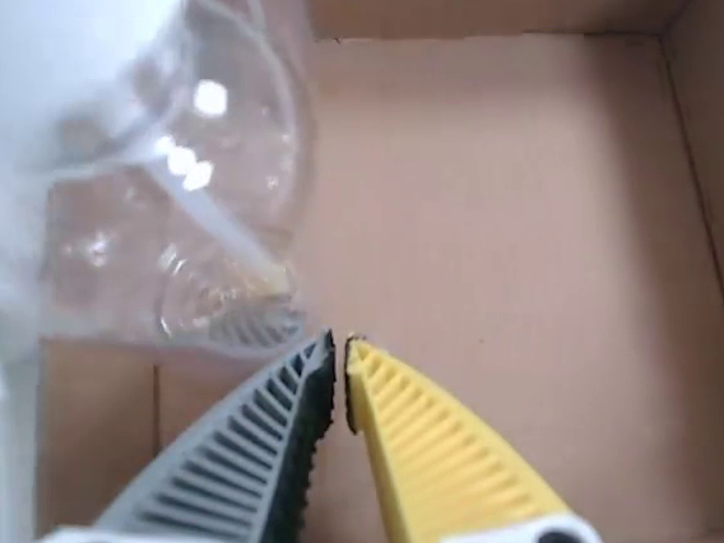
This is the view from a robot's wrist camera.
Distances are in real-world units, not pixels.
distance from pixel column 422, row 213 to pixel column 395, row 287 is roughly 3 cm
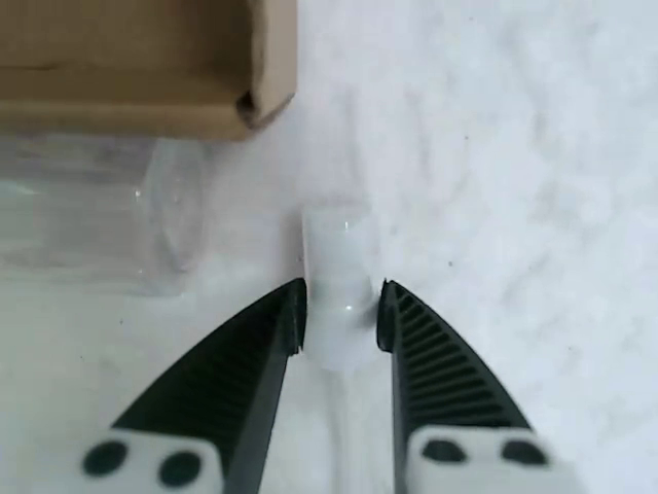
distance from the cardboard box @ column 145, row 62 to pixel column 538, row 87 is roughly 10 cm
